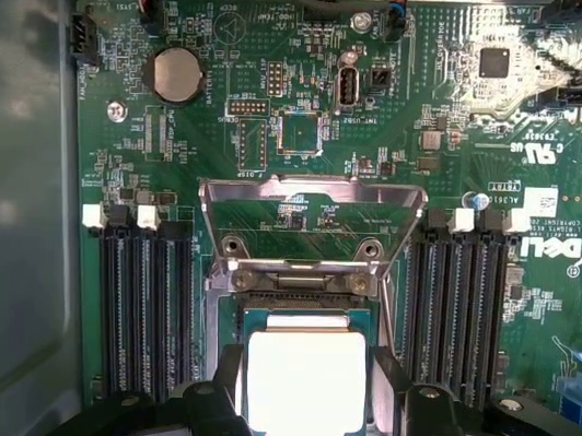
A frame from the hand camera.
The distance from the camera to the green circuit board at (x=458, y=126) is 16.6 cm.
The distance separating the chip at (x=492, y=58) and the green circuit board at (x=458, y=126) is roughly 2.8 cm.
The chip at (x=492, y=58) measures 1.1 cm across.
